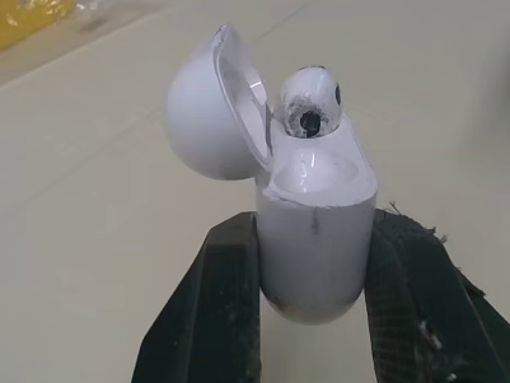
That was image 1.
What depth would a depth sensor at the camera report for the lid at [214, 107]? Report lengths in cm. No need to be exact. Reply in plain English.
8 cm, roughly.
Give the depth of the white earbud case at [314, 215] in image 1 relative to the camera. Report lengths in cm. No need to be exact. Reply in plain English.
Estimated at 8 cm.
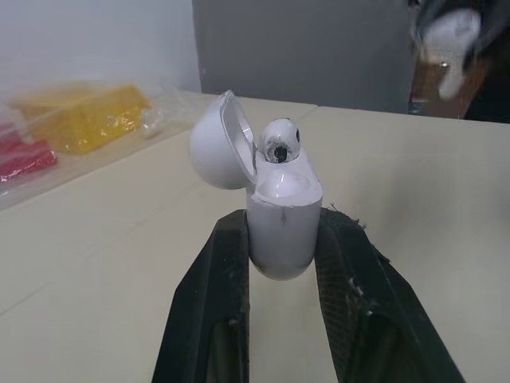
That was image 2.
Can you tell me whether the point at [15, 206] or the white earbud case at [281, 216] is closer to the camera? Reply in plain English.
Looks like the white earbud case at [281, 216].
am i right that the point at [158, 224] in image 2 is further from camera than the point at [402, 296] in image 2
Yep.
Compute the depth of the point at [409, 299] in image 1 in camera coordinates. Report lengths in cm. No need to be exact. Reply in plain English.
Looks like 7 cm.
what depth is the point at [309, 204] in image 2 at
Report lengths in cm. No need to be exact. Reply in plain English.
Roughly 8 cm.
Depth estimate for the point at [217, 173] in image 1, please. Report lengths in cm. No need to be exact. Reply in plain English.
Looks like 8 cm.
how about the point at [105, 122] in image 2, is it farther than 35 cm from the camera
Yep.
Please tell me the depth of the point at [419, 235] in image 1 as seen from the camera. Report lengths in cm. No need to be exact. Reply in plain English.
8 cm, roughly.
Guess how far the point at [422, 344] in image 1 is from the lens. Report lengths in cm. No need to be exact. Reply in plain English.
It's about 6 cm away.
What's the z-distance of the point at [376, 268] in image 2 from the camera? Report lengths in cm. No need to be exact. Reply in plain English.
That's 7 cm.
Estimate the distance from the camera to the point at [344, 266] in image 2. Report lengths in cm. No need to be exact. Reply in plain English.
Around 7 cm.
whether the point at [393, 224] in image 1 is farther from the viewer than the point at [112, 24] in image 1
Nope.
